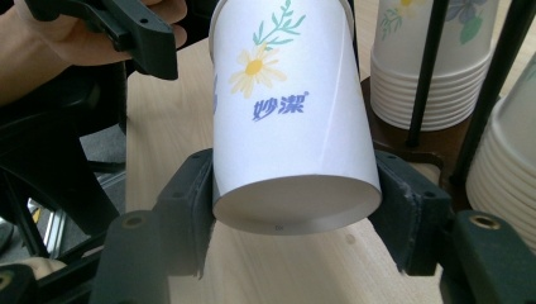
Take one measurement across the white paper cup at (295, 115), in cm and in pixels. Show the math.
Physical span ≈ 4.3 cm
Endpoints: (214, 118), (366, 114)
Span in pixels = √((366 - 214)² + (118 - 114)²) = 152 px
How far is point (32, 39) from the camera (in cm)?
23.0
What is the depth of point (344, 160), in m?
0.064
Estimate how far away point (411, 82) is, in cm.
17.2
